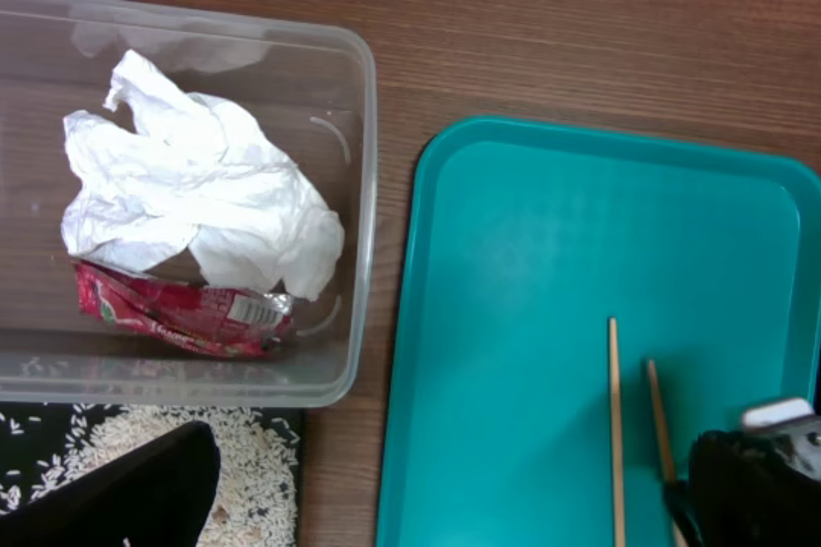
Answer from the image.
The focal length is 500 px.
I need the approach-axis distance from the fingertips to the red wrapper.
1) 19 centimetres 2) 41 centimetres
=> 1)
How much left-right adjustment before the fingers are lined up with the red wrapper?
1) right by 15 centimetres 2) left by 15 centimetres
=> 2)
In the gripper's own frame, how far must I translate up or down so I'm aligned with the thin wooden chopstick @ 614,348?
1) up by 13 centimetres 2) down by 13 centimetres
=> 2)
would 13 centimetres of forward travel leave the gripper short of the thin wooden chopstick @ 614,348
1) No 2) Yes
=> 2)
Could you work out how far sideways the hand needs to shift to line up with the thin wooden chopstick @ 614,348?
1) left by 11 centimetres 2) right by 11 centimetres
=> 2)
